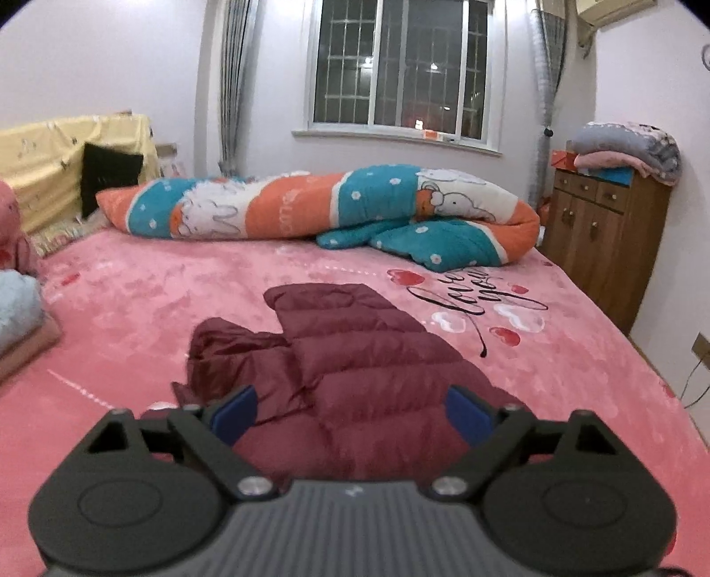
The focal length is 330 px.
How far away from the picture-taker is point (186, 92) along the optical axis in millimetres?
1654

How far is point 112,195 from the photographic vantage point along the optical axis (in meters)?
0.922

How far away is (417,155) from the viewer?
1987 mm

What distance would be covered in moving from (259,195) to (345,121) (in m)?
1.638

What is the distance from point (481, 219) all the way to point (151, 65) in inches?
78.03

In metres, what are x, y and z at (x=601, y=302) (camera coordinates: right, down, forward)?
(1.147, -0.034, 1.233)

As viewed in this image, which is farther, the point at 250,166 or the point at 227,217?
the point at 250,166

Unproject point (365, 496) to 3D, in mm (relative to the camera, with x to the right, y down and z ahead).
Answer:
(2, 34, 53)

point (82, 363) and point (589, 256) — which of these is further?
point (589, 256)

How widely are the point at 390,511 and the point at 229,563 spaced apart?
0.093 feet

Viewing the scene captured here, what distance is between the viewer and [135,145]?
1249 mm

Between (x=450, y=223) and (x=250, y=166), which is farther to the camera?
(x=250, y=166)

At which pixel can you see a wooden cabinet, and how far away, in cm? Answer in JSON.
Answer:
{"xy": [608, 239], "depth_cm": 117.7}

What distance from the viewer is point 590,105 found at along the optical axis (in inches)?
58.71

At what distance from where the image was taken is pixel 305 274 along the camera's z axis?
2.045 feet

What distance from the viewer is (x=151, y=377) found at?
354 millimetres

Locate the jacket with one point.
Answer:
(355, 368)

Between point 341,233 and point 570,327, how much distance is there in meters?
0.556

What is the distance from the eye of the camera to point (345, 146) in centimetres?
201.4
